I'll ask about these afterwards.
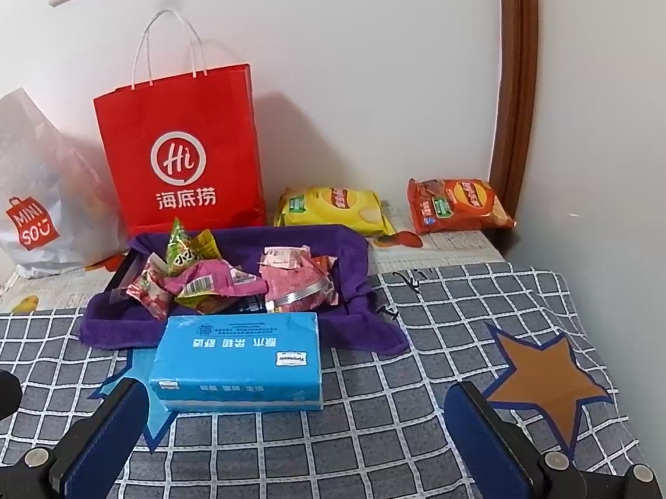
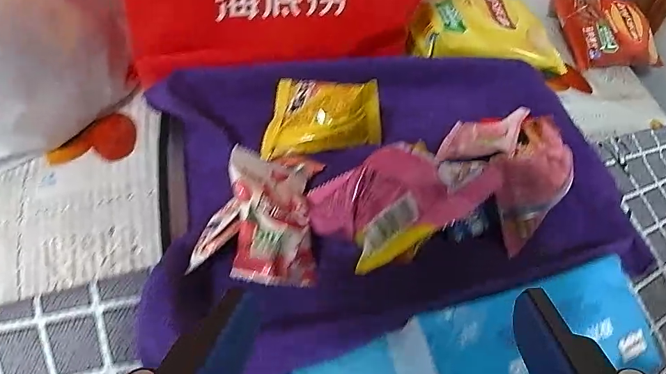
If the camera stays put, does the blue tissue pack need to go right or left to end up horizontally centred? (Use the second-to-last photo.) right
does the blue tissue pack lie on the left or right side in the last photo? right
